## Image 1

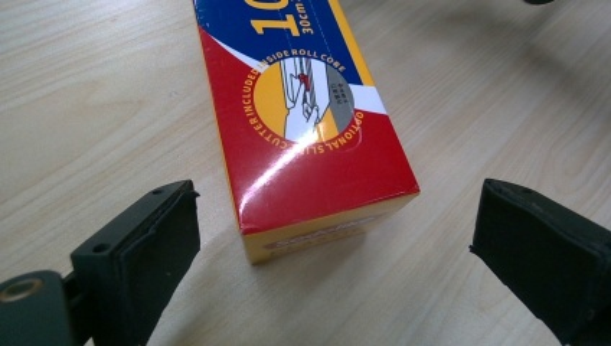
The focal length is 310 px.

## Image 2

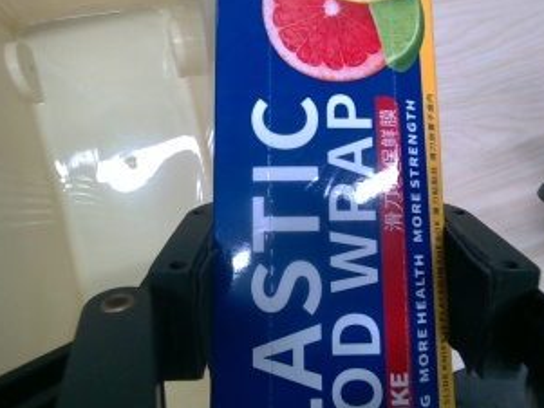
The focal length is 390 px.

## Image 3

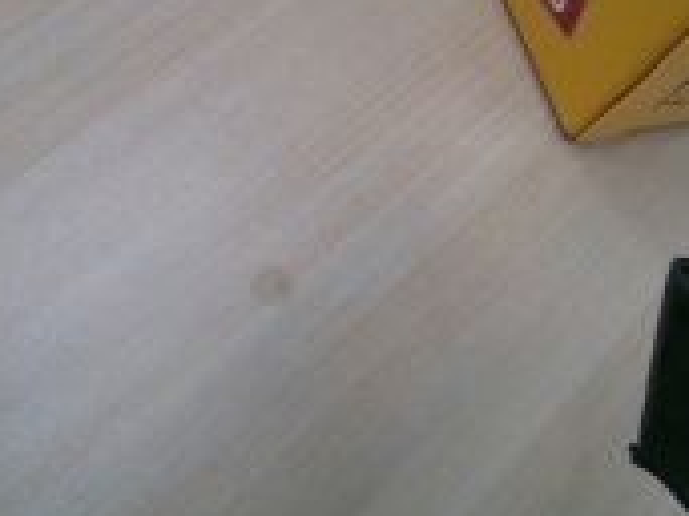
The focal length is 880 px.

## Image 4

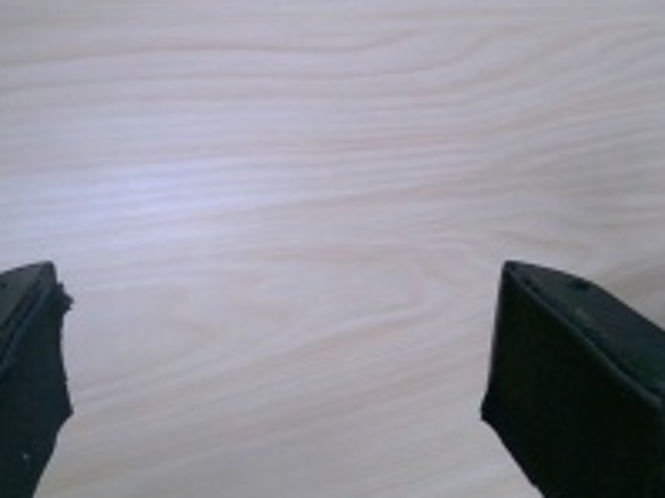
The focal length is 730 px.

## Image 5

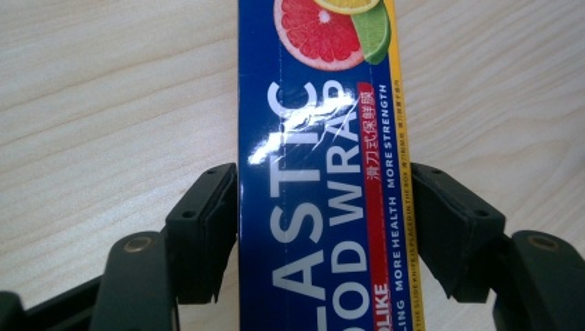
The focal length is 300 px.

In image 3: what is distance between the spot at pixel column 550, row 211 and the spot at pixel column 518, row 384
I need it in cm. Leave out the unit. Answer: 3.2
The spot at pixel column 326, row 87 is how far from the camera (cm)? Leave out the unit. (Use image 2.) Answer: 9.0
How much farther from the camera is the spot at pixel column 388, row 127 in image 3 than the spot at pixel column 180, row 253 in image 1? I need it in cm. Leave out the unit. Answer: 7.2
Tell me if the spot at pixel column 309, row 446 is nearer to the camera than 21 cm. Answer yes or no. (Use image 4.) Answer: No.
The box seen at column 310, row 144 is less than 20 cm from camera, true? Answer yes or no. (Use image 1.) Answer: Yes.
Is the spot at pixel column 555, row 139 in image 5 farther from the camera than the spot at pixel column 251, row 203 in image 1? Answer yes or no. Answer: Yes.
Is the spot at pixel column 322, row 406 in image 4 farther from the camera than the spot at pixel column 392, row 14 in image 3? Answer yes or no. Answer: Yes.
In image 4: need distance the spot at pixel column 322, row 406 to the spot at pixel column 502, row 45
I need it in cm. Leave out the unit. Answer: 23.5
